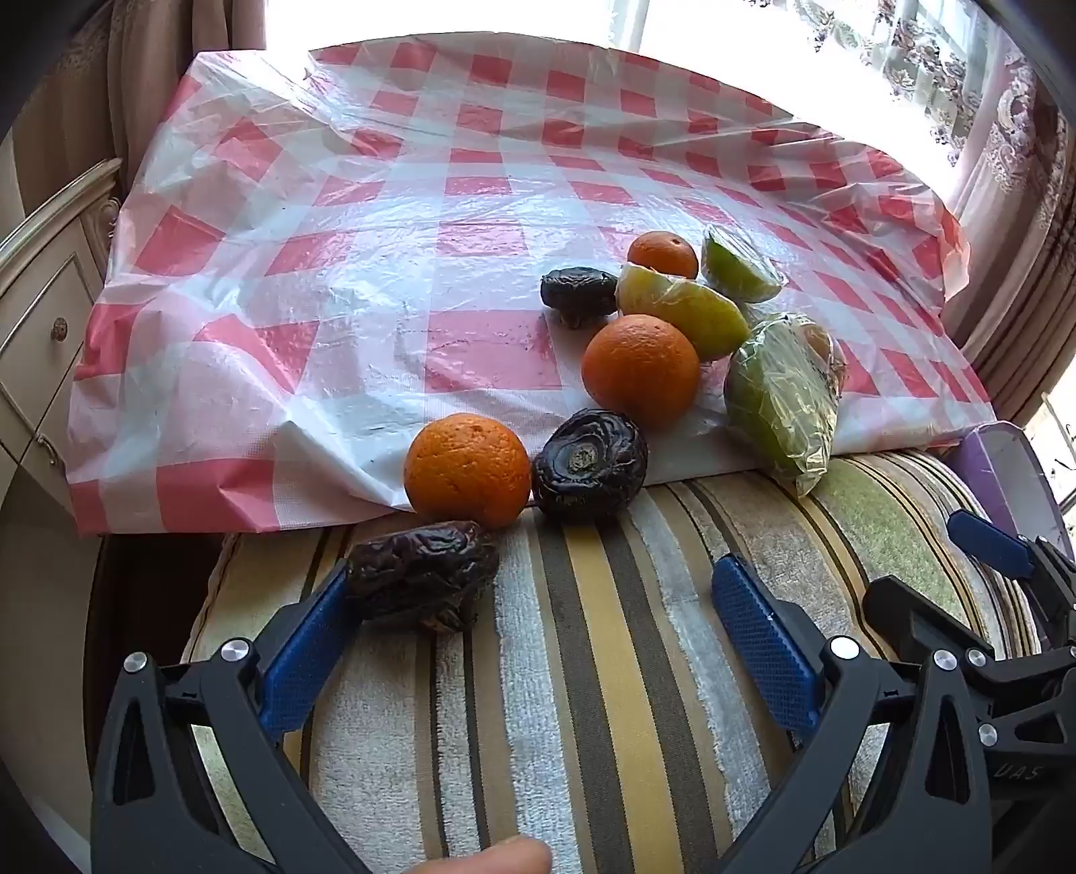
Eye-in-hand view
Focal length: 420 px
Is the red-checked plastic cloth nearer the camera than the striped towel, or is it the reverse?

The striped towel

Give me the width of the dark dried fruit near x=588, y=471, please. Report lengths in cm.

3.9 cm

